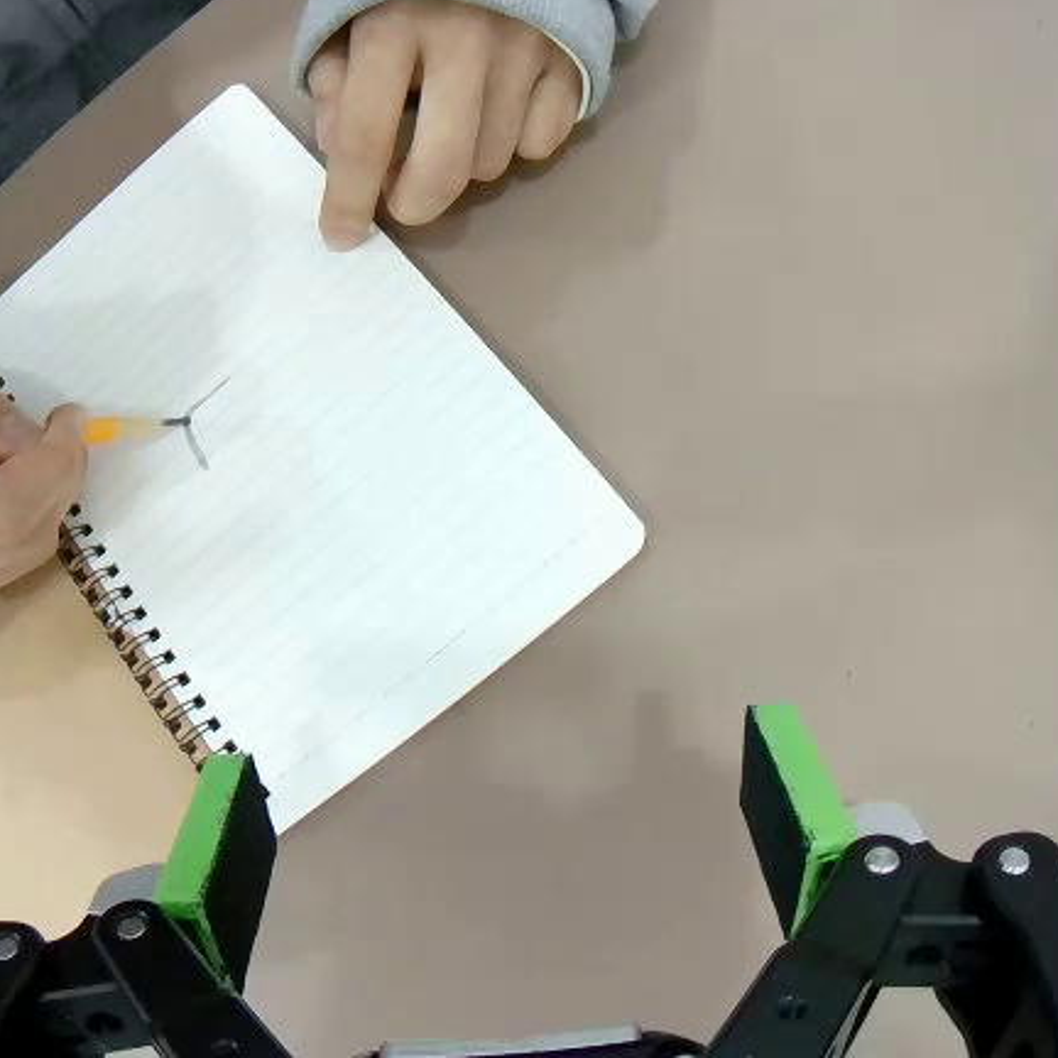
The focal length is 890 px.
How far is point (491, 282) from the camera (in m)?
0.257
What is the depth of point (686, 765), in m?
0.225
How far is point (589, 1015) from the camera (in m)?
0.218
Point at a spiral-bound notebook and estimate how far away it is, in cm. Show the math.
Pixel: (368, 520)
Edges: (99, 614), (448, 307)
Size in pixels = √((448 - 99)² + (614 - 307)²) = 465 px
Real size ≈ 14.4 cm
Distance = focal length · real size / size in pixels = 890 · 14.4 / 465 = 27.6 cm
